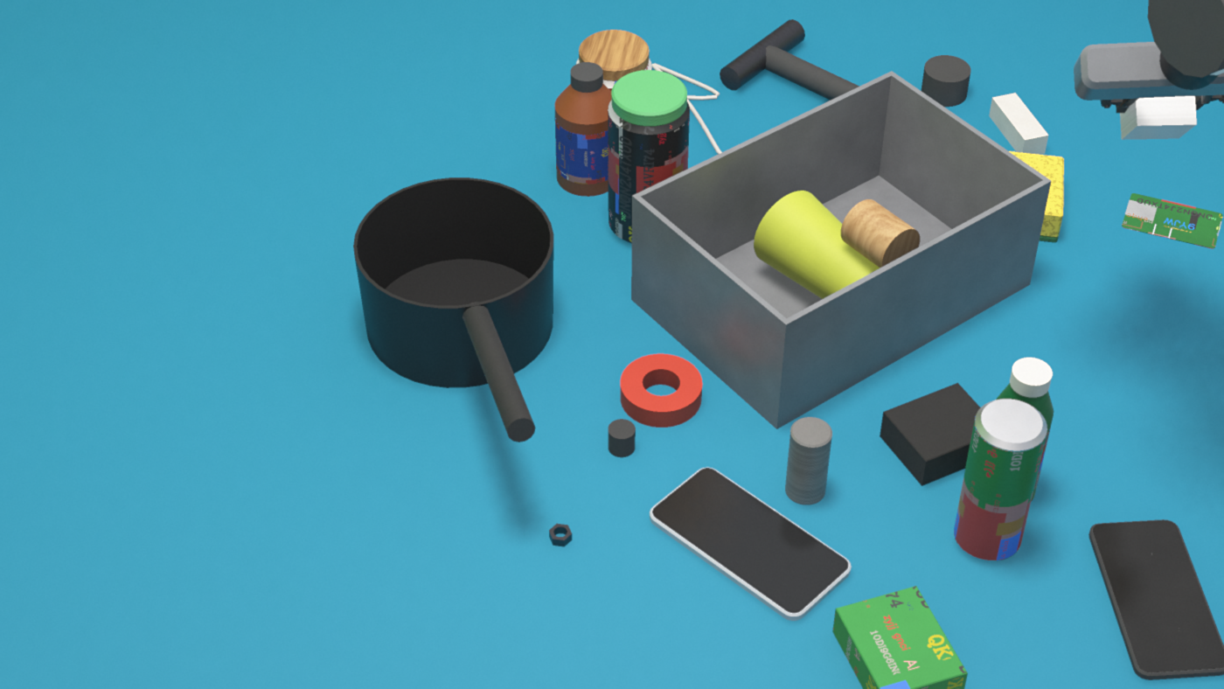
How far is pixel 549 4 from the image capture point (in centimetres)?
203.3

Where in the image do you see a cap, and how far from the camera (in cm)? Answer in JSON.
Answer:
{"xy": [946, 80], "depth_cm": 188.3}

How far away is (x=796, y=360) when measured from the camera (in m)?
1.54

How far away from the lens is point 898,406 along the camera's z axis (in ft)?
5.11

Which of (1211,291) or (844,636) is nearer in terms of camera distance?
(844,636)

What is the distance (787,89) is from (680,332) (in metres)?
0.39

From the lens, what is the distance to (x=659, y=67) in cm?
194.4

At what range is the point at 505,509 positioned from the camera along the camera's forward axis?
1.52 metres

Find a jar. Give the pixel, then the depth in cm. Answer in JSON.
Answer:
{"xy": [644, 140], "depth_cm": 165.6}

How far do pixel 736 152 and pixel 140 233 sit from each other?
0.56 m

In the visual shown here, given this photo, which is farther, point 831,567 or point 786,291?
point 786,291

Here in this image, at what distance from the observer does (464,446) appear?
156.6cm

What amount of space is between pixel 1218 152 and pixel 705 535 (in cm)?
71.6

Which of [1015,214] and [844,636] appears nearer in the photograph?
[844,636]

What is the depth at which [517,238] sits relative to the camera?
1.69 meters

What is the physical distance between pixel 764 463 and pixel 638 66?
1.466 ft

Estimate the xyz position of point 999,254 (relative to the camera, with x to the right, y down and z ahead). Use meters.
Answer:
(0.336, -0.078, 1.645)

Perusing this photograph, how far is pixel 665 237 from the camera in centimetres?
159.6

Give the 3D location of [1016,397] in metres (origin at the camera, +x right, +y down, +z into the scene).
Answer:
(0.309, 0.040, 1.447)
